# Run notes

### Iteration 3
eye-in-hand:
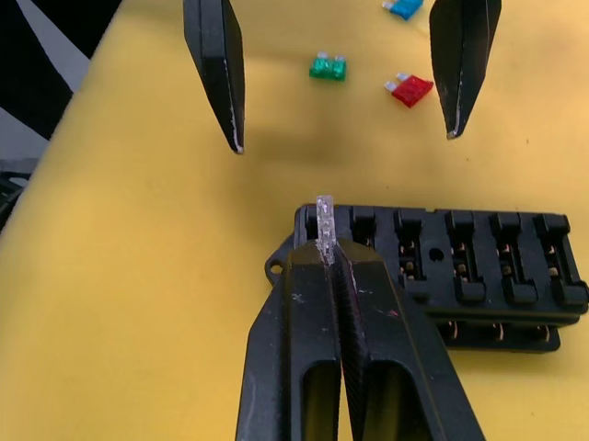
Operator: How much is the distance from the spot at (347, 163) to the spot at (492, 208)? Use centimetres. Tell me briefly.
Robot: Estimated: 6.3 cm.
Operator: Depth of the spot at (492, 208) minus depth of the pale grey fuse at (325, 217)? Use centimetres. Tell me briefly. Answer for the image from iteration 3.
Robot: Estimated 3.8 cm.
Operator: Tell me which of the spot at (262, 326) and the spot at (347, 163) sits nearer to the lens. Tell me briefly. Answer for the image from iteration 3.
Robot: The spot at (262, 326) is closest.

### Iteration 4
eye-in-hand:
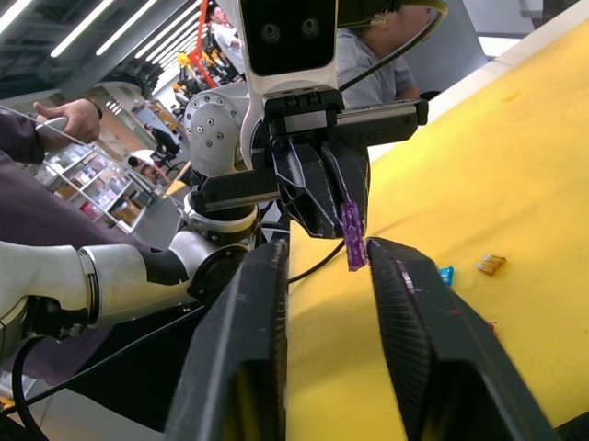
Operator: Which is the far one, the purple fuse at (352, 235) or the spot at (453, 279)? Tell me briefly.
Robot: Probably the spot at (453, 279).
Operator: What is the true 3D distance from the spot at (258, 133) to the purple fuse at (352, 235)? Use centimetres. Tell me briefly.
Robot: 9.6 cm or so.
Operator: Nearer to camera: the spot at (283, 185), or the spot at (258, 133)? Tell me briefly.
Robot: The spot at (283, 185).
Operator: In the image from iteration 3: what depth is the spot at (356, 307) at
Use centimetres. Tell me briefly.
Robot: Around 6.5 cm.

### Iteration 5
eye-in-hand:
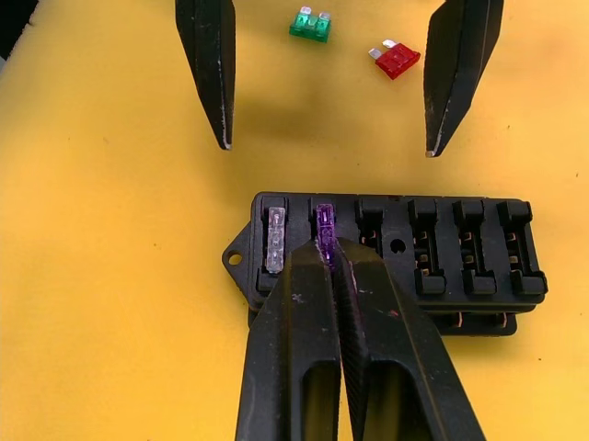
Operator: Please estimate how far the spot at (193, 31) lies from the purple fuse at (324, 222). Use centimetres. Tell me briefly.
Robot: Straight line: 6.9 cm.
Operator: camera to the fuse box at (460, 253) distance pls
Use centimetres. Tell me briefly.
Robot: Maybe 10.9 cm.
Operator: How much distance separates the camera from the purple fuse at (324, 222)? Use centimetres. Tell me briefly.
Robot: 10.8 cm or so.

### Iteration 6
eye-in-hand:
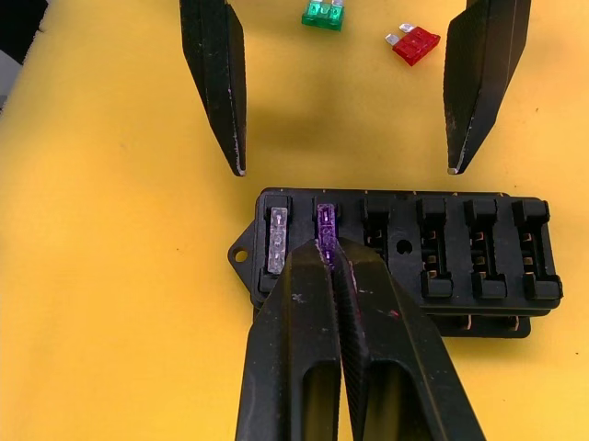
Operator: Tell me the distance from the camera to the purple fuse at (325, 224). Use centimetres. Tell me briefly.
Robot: Roughly 10.6 cm.
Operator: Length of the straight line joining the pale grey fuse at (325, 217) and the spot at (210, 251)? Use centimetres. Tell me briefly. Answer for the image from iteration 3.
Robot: I'd say 5.2 cm.

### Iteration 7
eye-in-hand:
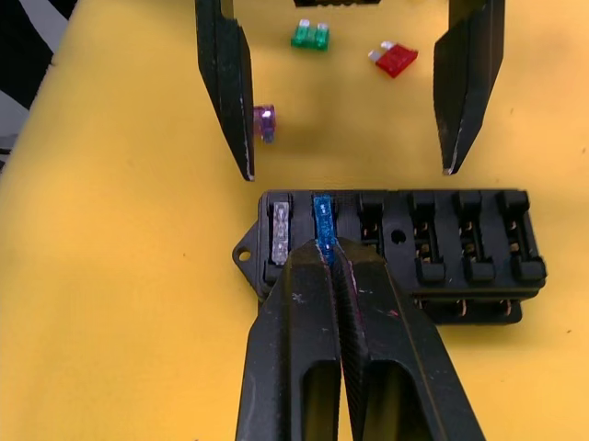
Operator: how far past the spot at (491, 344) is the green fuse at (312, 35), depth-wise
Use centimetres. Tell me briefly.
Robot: About 4.8 cm.
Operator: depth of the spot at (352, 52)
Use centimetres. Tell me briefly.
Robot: That's 17.6 cm.

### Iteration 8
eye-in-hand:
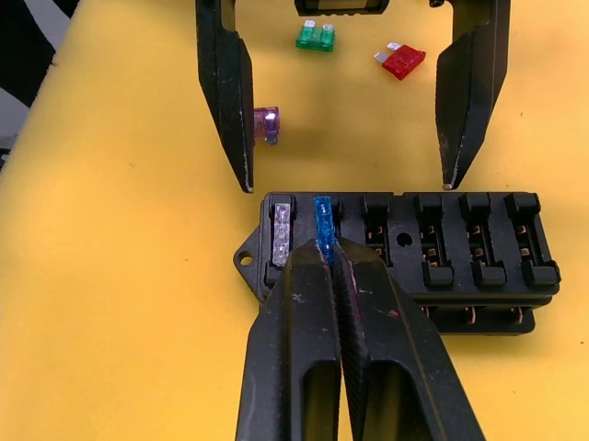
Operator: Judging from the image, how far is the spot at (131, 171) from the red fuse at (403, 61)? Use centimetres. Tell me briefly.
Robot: The distance is about 13.2 cm.
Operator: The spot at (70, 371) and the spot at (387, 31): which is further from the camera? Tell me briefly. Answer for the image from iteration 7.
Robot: The spot at (387, 31) lies farther out.
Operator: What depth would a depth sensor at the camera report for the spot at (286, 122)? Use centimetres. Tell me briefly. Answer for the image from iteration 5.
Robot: I'd estimate 15.2 cm.
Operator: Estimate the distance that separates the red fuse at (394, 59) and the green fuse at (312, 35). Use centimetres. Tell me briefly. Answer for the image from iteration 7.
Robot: Just about 4.2 cm.
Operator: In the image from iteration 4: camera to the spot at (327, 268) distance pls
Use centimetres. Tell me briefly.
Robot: Its depth is about 41.3 cm.
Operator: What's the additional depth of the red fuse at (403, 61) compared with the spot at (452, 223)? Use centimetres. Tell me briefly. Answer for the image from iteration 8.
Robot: 5.6 cm.
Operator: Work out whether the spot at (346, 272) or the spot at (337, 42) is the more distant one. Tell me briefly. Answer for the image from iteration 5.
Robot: The spot at (337, 42) lies farther out.
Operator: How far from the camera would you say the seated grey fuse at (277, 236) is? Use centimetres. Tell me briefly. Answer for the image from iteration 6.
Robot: The seated grey fuse at (277, 236) sits about 10.5 cm away.
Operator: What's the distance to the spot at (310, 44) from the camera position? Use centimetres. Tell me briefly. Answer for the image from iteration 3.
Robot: Looks like 19.3 cm.
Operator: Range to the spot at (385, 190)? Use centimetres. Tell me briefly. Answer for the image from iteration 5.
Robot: Approximately 14.4 cm.
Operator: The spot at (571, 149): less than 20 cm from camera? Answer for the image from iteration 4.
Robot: No
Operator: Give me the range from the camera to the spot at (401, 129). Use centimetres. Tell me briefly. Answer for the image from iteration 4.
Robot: It's 17.9 cm away.
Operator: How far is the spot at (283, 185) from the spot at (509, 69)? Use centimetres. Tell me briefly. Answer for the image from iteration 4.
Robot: I get 61.9 cm.
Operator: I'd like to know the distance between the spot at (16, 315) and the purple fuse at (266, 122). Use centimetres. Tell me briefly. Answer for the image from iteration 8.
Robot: Straight line: 11.8 cm.
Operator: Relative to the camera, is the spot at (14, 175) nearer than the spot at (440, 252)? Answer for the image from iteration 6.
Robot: No
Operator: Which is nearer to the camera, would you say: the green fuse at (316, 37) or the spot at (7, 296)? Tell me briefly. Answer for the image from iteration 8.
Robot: That's the spot at (7, 296).
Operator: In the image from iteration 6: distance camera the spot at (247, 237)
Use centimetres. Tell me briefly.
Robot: Somewhere near 12.4 cm.
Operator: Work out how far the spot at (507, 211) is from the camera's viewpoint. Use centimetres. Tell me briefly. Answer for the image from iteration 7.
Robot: That's 11.4 cm.
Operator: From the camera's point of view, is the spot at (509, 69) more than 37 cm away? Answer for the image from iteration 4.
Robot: Yes
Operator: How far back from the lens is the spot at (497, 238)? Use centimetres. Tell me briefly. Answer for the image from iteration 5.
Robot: It's 11.1 cm away.
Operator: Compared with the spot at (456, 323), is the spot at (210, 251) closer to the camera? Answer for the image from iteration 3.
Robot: No
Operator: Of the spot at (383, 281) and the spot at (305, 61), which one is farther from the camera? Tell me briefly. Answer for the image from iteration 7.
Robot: The more distant is the spot at (305, 61).
